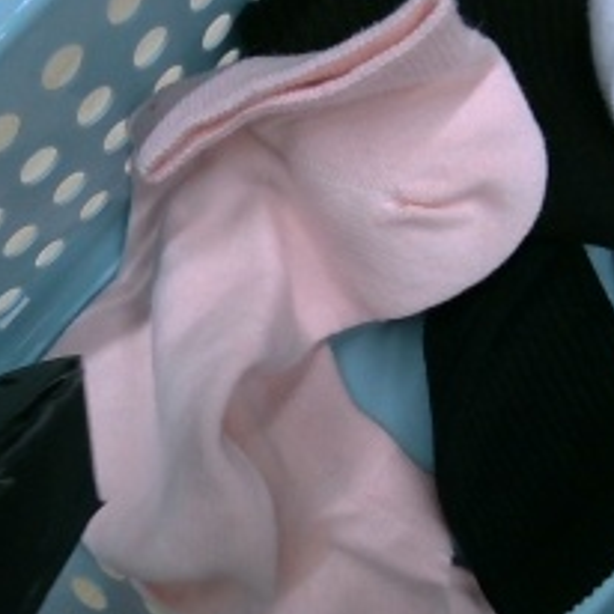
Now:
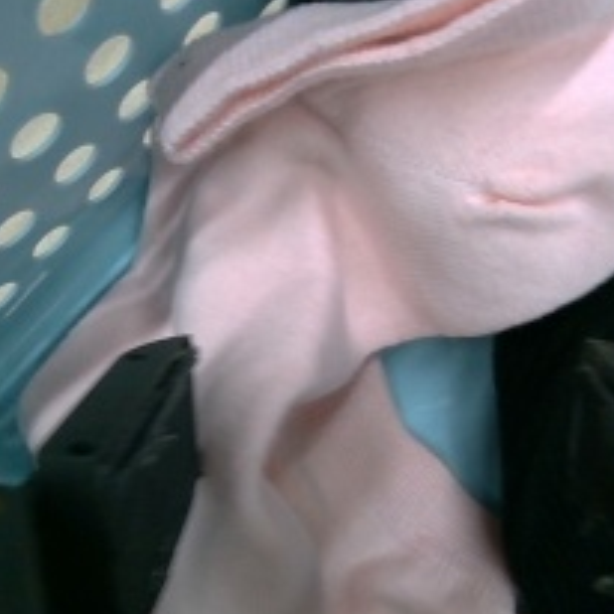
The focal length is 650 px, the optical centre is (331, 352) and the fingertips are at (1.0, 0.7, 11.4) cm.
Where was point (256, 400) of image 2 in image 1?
[217, 371]
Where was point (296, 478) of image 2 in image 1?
[259, 444]
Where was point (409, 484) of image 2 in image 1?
[358, 451]
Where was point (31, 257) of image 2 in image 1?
[34, 266]
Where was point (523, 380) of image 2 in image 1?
[442, 355]
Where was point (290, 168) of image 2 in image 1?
[245, 187]
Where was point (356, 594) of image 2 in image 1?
[313, 542]
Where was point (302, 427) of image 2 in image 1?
[266, 402]
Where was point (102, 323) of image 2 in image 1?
[92, 323]
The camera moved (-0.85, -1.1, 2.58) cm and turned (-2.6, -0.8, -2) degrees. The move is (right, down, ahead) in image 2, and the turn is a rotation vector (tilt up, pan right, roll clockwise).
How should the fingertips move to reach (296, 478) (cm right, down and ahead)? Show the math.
Same point in image 1: (259, 444)
Lens distortion: small
With the camera's turn undone = (259, 444) rotated by (2.6, 0.8, 2) degrees = (266, 412)
Disparity in y = 412 - 478 = -66 px
Pixels from centre = 412 - 352 = 60 px
Depth = (focal length · move down - pixels from centre · move ahead) / disparity = (650 · (-1.1) - 60 · 2.58) / (-66) = (-715 - 154.8) / (-66) = -869.8 / (-66) = 13.2 cm
Right of the camera = (x - centre x) · depth / focal length = (296 - 331) · 13.2 / 650 = -0.7 cm
Down from the camera = (y - centre y) · depth / focal length = (478 - 352) · 13.2 / 650 = 2.6 cm
Offset = (right, down, depth) - fingertips = (-0.7, 2.6, 13.2) - (1.0, 0.7, 11.4) = (-1.7, 1.9, 1.8) cm
Is that point where the fingertips would close? no
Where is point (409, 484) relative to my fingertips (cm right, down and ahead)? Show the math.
Same point in image 1: (358, 451)
Lens distortion: small
With the camera's turn undone = (358, 451) rotated by (2.6, 0.8, 2) degrees = (364, 422)
Disparity in y = 422 - 484 = -62 px
Pixels from centre = 422 - 352 = 70 px
Depth = (focal length · move down - pixels from centre · move ahead) / disparity = (650 · (-1.1) - 70 · 2.58) / (-62) = (-715 - 180.6) / (-62) = -895.6 / (-62) = 14.4 cm
Right of the camera = (x - centre x) · depth / focal length = (409 - 331) · 14.4 / 650 = 1.7 cm
Down from the camera = (y - centre y) · depth / focal length = (484 - 352) · 14.4 / 650 = 2.9 cm
Offset = (right, down, depth) - fingertips = (1.7, 2.9, 14.4) - (1.0, 0.7, 11.4) = (0.7, 2.2, 3.0) cm
Is that point where the fingertips would close? no
